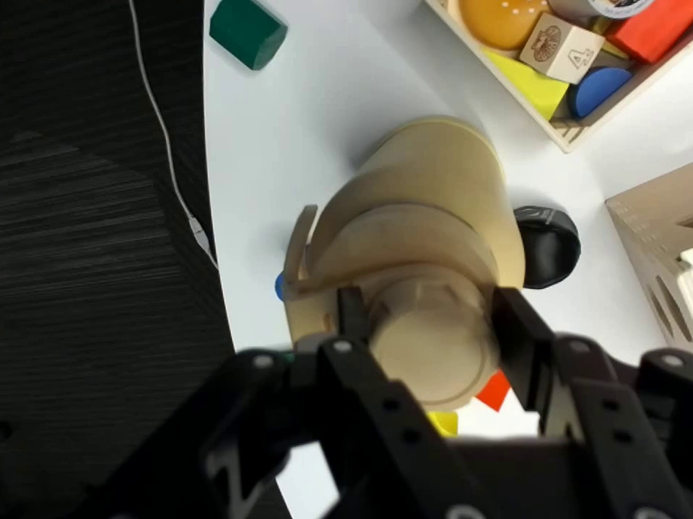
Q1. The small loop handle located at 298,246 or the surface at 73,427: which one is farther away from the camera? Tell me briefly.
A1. The surface at 73,427.

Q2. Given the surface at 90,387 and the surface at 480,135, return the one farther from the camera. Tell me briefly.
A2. The surface at 90,387 is more distant.

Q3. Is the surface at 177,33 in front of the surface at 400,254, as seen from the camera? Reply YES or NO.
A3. NO.

